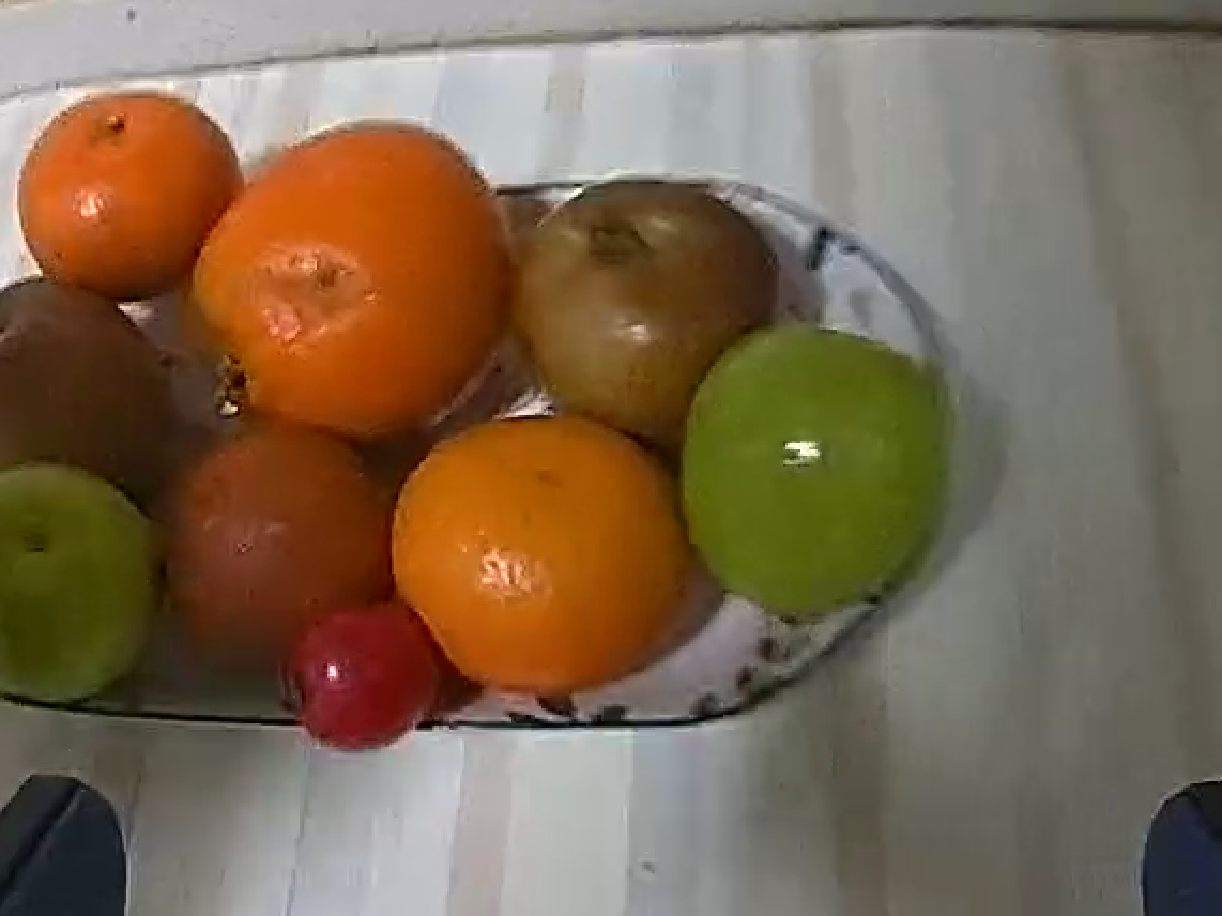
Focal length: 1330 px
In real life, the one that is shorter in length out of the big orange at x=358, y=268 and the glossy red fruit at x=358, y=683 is the glossy red fruit.
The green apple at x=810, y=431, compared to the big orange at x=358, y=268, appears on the right side in the image.
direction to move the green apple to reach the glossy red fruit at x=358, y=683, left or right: left
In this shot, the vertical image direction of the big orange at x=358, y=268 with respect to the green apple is up.
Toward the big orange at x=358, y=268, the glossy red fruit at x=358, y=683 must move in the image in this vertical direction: up.
